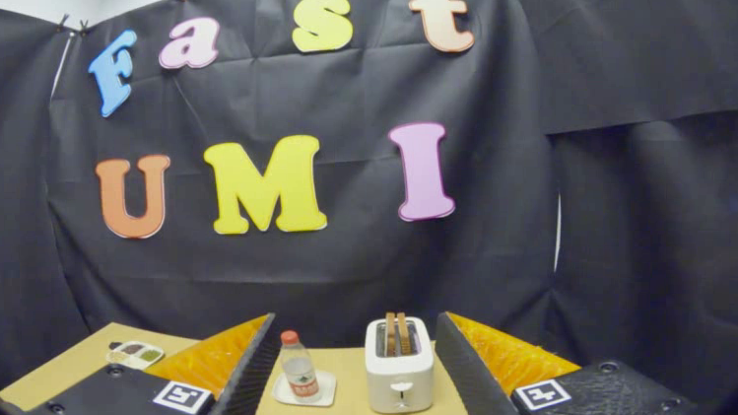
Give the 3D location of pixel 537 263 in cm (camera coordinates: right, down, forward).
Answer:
(51.0, 20.6, 85.5)

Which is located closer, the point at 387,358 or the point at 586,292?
the point at 387,358

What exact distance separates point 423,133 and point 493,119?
0.223 meters

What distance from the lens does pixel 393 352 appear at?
0.526 m

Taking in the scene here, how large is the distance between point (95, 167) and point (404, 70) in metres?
1.141

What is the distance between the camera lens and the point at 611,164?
1.936 feet

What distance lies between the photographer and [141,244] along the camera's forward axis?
84.1 centimetres

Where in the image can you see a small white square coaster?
[323, 391]

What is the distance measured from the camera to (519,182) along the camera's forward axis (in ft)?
2.784

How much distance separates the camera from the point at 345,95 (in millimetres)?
874

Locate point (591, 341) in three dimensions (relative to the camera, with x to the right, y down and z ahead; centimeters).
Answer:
(60.6, 43.9, 62.4)

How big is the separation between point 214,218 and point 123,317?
2.116 feet

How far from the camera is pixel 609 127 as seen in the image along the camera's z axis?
0.573m

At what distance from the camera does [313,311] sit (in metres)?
0.888

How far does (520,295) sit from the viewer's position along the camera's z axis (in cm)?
87.3

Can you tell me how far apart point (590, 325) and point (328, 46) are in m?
1.221

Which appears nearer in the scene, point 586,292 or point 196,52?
point 586,292

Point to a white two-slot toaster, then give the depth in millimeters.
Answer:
[399, 365], 475 millimeters
